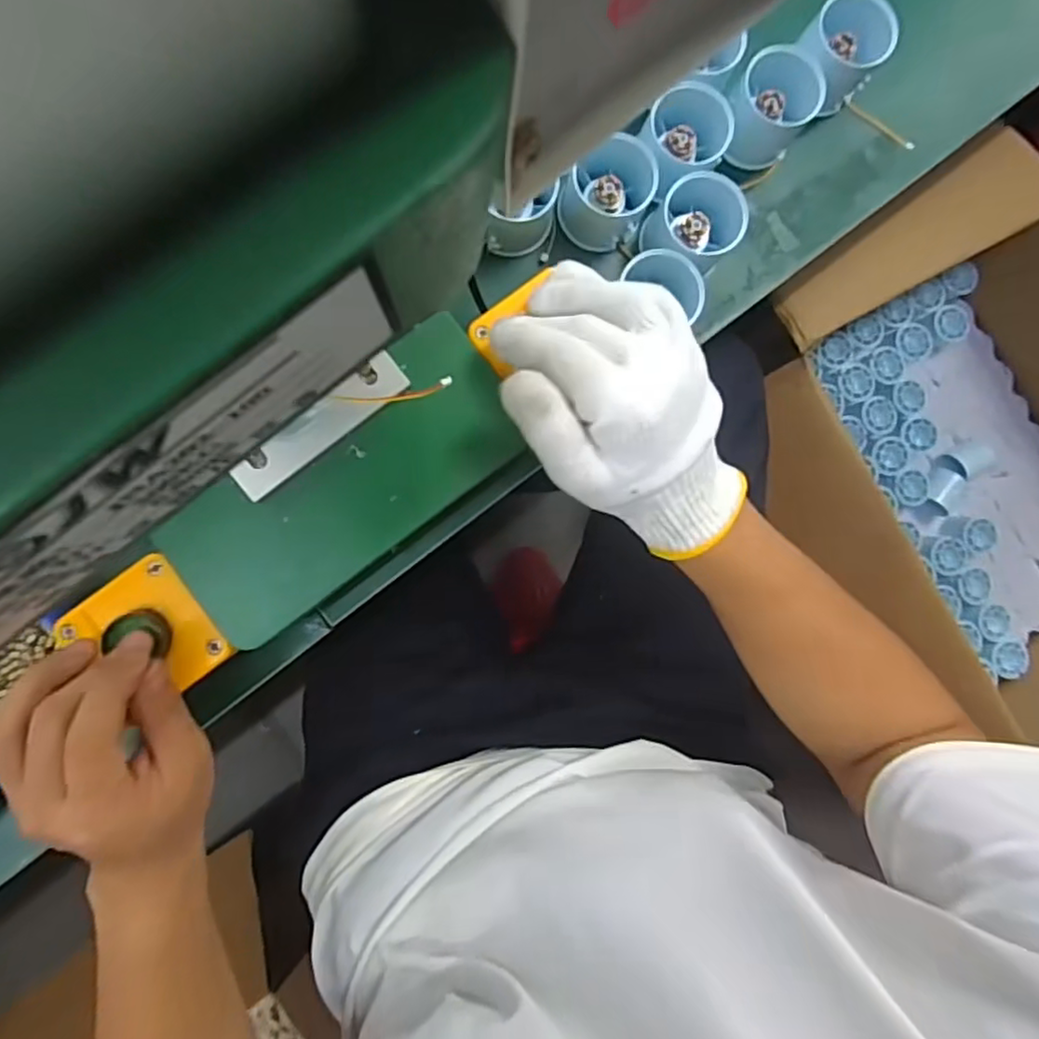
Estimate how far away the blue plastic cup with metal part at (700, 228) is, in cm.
40.9
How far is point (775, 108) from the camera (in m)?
0.391
